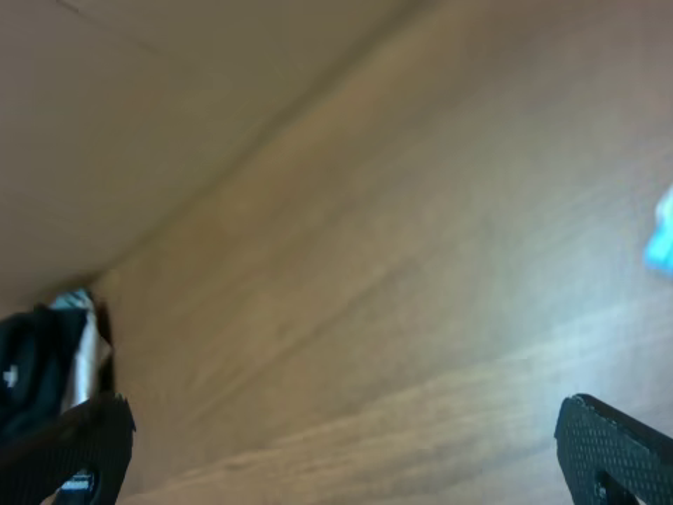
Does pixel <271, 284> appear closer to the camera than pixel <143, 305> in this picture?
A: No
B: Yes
B: Yes
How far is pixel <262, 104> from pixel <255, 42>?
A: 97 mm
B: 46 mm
A: 97 mm
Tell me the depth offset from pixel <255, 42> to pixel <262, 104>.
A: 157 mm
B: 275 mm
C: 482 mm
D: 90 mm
D: 90 mm
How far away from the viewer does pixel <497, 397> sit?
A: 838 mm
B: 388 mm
B: 388 mm
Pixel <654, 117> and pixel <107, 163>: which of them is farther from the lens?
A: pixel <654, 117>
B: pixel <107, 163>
B: pixel <107, 163>
